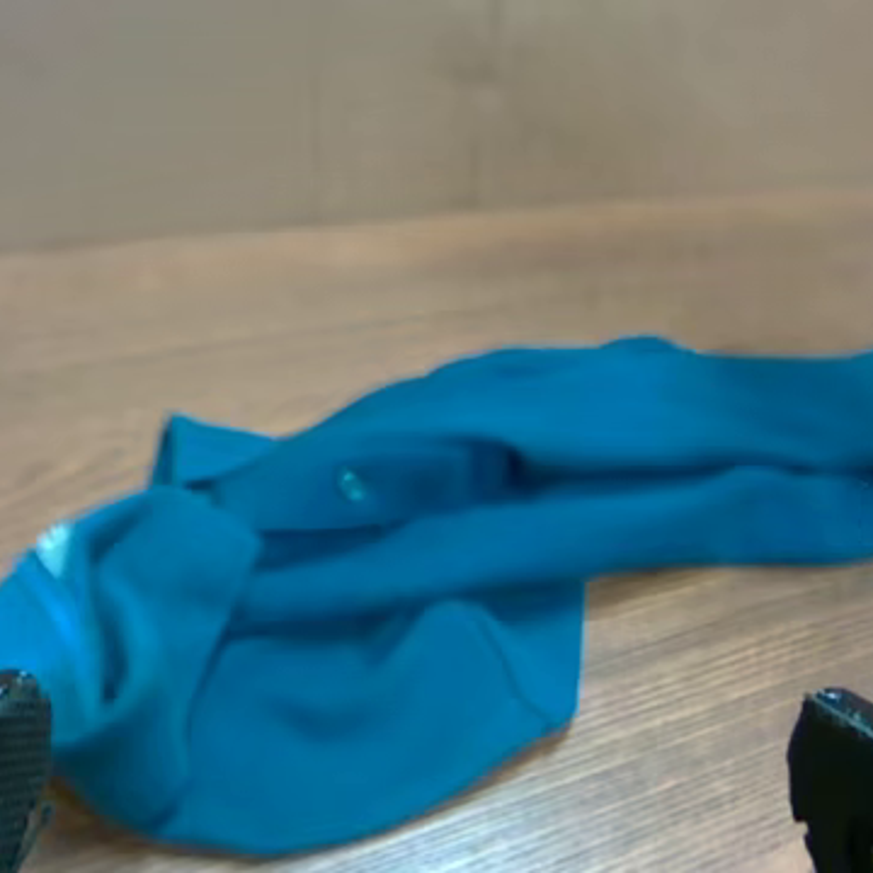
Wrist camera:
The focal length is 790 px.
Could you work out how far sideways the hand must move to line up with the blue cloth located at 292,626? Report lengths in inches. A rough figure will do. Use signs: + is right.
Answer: -2
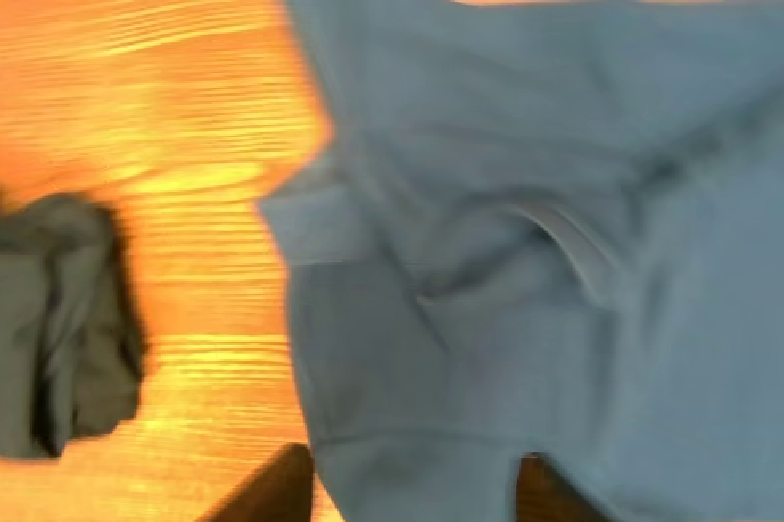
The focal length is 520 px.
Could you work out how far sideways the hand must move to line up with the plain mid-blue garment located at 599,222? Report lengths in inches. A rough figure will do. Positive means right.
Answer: 5
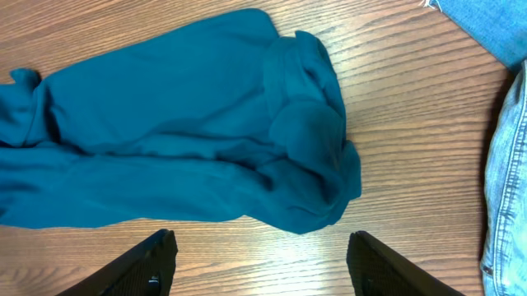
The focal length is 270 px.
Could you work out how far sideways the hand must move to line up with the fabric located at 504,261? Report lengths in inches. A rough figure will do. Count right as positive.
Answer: 10
